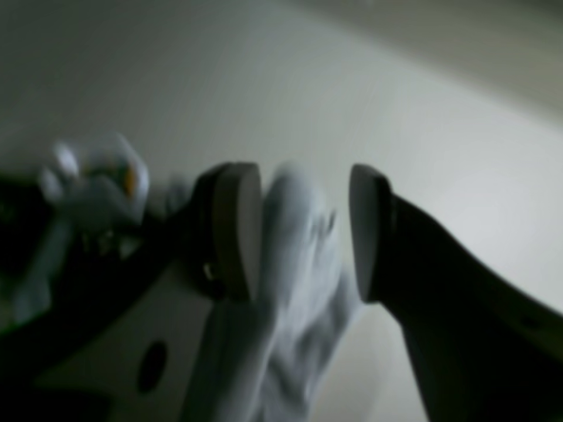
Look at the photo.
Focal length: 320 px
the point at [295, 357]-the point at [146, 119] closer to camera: point at [295, 357]
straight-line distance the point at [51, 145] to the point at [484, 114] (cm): 43.1
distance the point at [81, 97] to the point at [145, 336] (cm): 34.8
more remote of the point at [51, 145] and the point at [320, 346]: point at [51, 145]
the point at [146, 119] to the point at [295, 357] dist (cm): 25.8
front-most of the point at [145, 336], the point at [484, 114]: point at [145, 336]
